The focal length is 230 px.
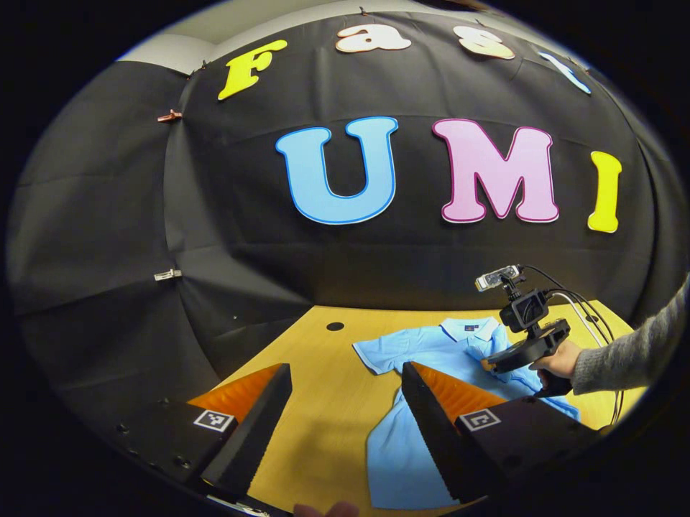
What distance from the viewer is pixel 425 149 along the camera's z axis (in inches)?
18.88

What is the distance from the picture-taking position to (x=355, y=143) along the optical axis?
0.516 m

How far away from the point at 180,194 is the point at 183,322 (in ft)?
1.623

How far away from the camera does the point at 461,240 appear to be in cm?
54.3

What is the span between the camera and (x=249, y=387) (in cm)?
10.4

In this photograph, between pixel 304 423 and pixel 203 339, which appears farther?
pixel 203 339

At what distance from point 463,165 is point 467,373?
1.742 feet

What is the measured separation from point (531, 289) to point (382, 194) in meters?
0.551

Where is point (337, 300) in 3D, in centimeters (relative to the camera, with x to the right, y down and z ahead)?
(-2.5, 15.8, 74.8)

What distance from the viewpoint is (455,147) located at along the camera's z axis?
454mm

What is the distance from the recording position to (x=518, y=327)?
252mm

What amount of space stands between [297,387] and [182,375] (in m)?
0.522

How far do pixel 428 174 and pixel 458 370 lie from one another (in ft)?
1.664

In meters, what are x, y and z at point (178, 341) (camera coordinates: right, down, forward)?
(-0.563, 0.314, 0.579)

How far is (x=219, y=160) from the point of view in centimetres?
61.0

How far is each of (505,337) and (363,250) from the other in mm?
464

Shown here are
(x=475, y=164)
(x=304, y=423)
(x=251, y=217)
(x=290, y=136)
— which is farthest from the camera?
(x=251, y=217)

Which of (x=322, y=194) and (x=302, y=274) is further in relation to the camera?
(x=302, y=274)

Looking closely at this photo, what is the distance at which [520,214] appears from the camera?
0.459m

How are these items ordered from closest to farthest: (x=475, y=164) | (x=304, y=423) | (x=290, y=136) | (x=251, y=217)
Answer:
(x=304, y=423) < (x=475, y=164) < (x=290, y=136) < (x=251, y=217)

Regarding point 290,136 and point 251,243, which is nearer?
point 290,136

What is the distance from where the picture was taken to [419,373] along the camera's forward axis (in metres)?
0.123

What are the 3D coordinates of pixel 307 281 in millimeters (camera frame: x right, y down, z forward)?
(-119, 82, 727)
